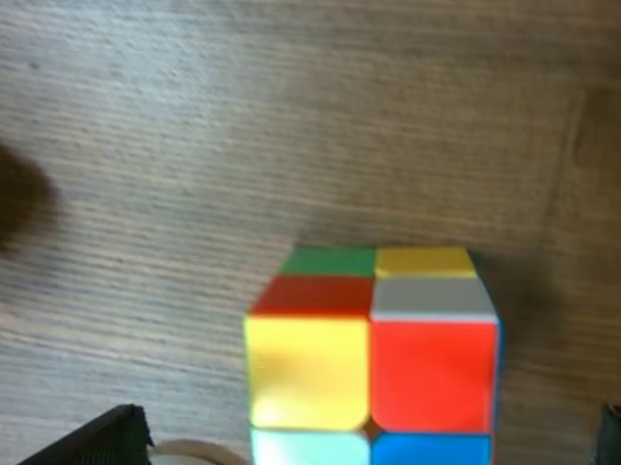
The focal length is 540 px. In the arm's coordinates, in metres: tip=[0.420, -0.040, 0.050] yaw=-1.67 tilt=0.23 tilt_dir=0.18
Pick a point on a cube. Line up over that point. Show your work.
Cube: at (370, 322)
Going straight down, the gripper lands at: (372, 399)
Offset right in the image ~ -0.002 m
Offset up in the image ~ 0.017 m
Image right, in the arm's axes = (cos(yaw), sin(yaw)) = (cos(-1.67), sin(-1.67)) = (-0.099, -0.995)
Image up, in the arm's axes = (-sin(yaw), cos(yaw)) = (0.995, -0.099)
Move = offset right * image right + offset up * image up = -0.002 * (-0.099, -0.995) + 0.017 * (0.995, -0.099) = (0.017, 0.000) m
New position = tip + move = (0.420, -0.040) + (0.017, 0.000) = (0.437, -0.040) m
Length of the move = sqrt(0.017**2 + 0.000**2) = 0.017 m
Lined up to begin with (within 0.02 m)? 0.017 < 0.02, so yes
